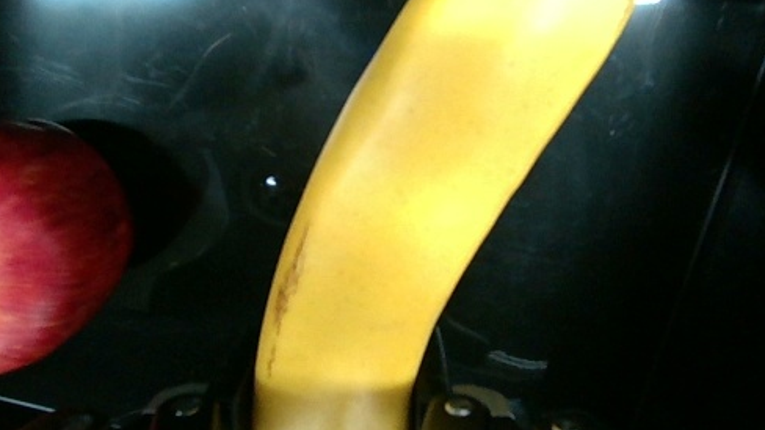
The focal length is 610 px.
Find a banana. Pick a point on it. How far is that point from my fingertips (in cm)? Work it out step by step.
Where the fingertips would meet: pixel (338, 381), depth ~ 16.4 cm
Banana: pixel (466, 129), depth ~ 10.8 cm
Ahead = object depth - fingertip depth = 10.8 - 16.4 = -5.6 cm
Right of the fingertips ~ 2.6 cm
Down from the fingertips ~ -6.6 cm
Total distance = sqrt(ahead**2 + right**2 + down**2) = sqrt((-5.6)**2 + 2.6**2 + (-6.6)**2) = 9.0 cm
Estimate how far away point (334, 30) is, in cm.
20.3
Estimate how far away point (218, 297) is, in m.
0.221
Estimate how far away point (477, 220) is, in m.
0.116
